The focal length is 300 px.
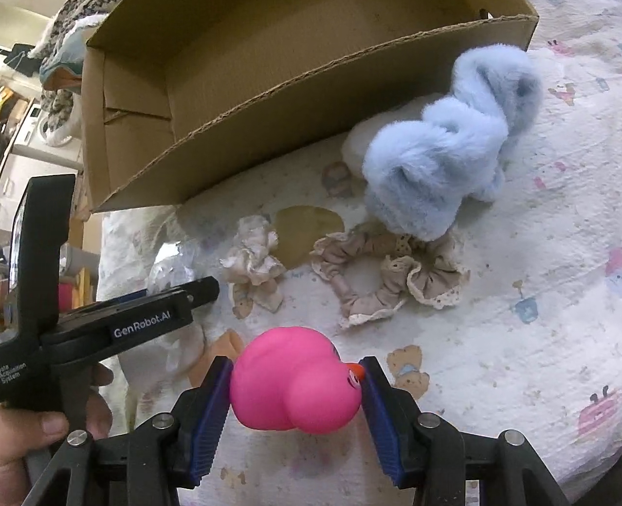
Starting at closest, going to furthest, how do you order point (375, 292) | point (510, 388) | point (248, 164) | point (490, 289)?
point (510, 388) < point (490, 289) < point (375, 292) < point (248, 164)

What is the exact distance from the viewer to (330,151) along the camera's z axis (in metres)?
0.188

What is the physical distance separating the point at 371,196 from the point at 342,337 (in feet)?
0.258

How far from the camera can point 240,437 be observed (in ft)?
0.510

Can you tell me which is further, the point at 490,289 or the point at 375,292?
the point at 375,292

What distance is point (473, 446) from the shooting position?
6.1 centimetres

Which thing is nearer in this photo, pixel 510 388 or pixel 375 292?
pixel 510 388

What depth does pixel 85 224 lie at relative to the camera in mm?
1773

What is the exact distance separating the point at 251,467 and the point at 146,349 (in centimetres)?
10.5

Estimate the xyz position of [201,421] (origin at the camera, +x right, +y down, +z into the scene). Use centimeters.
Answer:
(-3.2, 4.8, 7.3)

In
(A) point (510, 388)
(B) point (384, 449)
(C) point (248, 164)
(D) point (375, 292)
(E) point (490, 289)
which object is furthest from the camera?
(C) point (248, 164)

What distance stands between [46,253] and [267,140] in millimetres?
137

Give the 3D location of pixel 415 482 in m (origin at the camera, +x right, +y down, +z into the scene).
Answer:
(0.028, 0.058, 0.057)

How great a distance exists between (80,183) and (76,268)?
1.378 m

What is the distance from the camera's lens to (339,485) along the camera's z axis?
0.110m

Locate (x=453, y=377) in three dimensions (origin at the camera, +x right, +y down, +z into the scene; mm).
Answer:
(63, 52, 111)

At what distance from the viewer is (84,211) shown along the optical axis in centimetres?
183.8

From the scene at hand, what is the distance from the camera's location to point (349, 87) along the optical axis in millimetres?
120

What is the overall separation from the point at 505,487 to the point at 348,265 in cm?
13.0

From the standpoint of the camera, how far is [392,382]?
128 mm

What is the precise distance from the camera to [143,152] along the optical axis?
0.230 metres

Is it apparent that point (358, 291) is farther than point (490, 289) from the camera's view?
Yes

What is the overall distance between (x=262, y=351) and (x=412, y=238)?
0.084 m
